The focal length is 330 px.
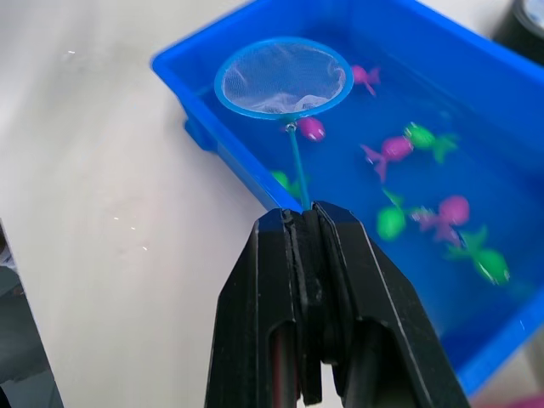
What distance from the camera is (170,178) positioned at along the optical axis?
11.75 inches

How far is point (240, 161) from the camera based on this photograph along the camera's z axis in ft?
0.701

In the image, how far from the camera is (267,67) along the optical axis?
20.0 cm

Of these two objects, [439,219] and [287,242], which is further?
[439,219]

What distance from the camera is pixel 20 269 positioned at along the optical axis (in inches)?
10.57

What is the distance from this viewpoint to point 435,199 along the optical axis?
0.244 meters

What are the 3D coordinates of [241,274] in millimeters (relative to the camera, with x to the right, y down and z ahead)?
(-6, 14, 66)

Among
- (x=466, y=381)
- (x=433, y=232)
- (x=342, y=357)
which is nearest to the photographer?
(x=342, y=357)

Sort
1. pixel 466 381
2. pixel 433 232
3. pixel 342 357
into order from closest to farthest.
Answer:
pixel 342 357 < pixel 466 381 < pixel 433 232

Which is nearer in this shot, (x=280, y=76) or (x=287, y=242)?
(x=287, y=242)

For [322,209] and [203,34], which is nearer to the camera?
[322,209]

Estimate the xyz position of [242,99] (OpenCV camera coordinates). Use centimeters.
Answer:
(-1.7, -5.8, 19.1)

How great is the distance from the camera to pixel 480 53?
0.242m

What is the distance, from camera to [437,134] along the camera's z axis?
0.269 m

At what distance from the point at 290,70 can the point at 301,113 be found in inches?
1.31

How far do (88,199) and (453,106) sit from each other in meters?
0.323

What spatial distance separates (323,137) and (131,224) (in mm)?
176

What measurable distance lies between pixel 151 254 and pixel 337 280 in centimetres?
23.4

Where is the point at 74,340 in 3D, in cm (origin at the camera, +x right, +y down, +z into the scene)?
(-14.6, 10.3, 24.3)

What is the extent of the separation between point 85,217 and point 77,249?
29 millimetres

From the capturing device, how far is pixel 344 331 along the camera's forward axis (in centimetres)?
6.1

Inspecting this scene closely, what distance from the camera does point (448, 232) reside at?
0.228 m

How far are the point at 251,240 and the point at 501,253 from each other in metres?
0.221
